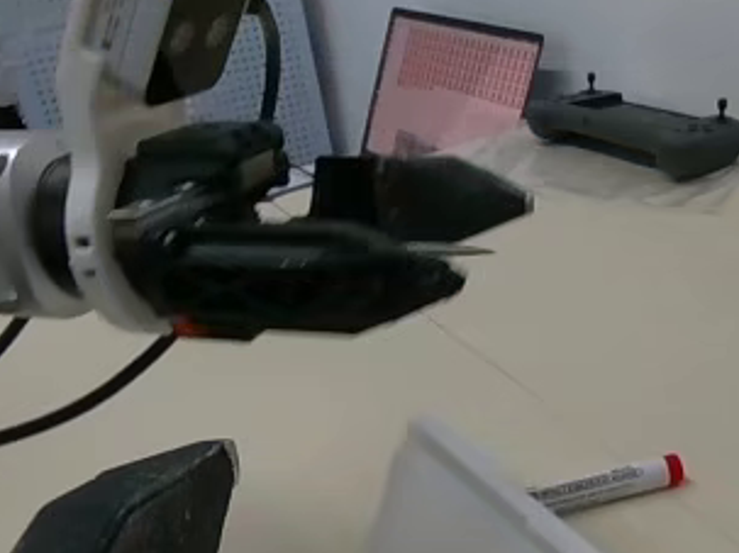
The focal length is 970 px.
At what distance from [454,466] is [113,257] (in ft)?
0.413

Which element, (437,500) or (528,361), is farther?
(528,361)

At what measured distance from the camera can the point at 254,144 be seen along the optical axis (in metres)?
0.285

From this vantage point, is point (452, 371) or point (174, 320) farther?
point (452, 371)

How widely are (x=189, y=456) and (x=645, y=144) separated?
73.9 cm

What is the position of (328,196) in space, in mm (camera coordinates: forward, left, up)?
(315, 13, 25)

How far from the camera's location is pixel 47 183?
0.297 meters

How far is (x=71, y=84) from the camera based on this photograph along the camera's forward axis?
26.4 centimetres

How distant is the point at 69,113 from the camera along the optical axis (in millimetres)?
268

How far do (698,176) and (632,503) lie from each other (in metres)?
0.417

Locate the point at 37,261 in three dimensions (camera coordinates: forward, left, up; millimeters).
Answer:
(300, 98, 4)

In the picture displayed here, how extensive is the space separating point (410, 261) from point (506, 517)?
9.4 cm

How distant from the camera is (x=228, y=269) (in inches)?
10.34

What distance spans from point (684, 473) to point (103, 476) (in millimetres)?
382

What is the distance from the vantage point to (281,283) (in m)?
0.258

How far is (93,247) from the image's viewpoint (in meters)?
0.271

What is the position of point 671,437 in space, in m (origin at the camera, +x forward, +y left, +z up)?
(0.456, -0.148, -0.079)

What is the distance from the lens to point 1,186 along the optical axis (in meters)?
0.295

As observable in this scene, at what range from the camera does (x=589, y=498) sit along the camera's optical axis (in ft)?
1.357

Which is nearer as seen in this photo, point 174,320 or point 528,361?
point 174,320

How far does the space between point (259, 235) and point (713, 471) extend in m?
0.268
